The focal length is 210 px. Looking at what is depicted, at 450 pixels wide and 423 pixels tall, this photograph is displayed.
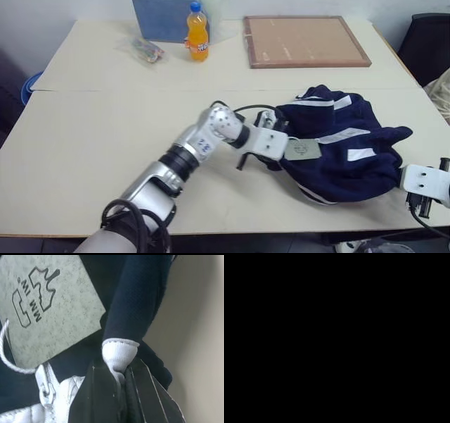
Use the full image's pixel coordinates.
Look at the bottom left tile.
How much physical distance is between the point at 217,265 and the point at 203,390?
3.46 inches

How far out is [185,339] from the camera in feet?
0.463

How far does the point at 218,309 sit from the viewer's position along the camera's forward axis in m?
0.142

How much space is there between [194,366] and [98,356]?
0.240 feet

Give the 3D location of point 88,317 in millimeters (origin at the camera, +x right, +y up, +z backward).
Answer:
(-10, 9, -88)

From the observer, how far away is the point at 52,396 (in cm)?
9.2

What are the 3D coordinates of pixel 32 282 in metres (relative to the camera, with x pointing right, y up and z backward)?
(-0.041, 0.030, -0.105)

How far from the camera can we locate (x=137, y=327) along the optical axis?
0.080 m

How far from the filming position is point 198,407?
0.126 m

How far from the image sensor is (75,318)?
92mm

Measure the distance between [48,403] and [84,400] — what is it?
1.48 inches

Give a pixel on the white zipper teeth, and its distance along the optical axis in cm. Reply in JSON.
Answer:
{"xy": [53, 414], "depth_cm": 9.1}

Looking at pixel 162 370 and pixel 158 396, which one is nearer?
pixel 158 396

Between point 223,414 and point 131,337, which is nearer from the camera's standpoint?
point 131,337

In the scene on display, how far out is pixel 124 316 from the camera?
0.079 metres

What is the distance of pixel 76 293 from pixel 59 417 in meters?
0.056

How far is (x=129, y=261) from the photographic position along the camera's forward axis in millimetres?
82

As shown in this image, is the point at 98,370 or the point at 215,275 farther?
the point at 215,275
